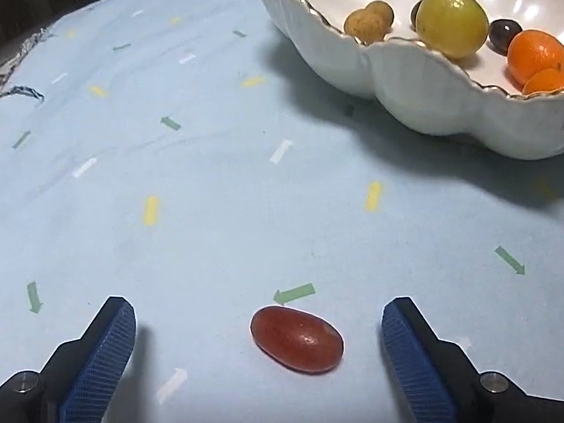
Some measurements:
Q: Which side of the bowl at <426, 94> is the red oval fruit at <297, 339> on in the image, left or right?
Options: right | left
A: left
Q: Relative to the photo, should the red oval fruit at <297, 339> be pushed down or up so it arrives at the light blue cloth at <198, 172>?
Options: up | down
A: up
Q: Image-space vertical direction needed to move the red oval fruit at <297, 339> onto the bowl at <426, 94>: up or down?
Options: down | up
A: up
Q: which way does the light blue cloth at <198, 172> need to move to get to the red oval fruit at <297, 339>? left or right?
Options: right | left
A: right
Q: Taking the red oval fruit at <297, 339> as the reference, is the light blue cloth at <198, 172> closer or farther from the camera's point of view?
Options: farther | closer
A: farther
